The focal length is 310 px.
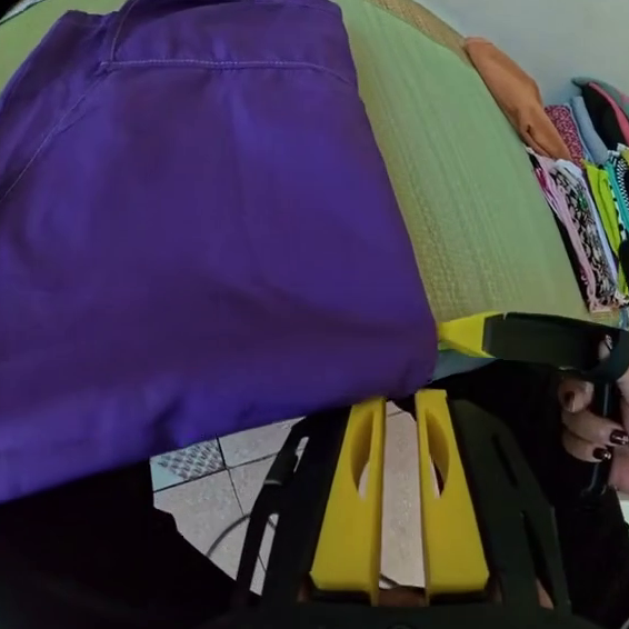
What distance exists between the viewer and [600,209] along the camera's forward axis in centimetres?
79.3

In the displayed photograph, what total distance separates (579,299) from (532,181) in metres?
0.443

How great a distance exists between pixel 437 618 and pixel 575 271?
4.078 ft

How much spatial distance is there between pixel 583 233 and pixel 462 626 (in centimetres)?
127.0

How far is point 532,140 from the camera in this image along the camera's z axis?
0.941 meters

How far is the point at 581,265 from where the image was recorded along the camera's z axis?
0.855m

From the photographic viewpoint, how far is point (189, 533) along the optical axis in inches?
33.09

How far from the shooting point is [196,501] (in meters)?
0.881

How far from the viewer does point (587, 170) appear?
80.6cm

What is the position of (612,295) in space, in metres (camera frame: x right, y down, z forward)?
(0.999, -0.147, 0.769)

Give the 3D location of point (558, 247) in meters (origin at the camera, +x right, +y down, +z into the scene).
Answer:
(0.776, -0.280, 0.841)

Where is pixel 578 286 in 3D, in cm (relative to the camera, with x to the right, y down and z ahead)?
(90.3, -16.4, 85.9)

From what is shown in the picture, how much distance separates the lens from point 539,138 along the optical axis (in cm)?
93.2

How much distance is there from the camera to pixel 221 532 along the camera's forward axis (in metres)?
0.877

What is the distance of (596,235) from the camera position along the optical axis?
0.811m
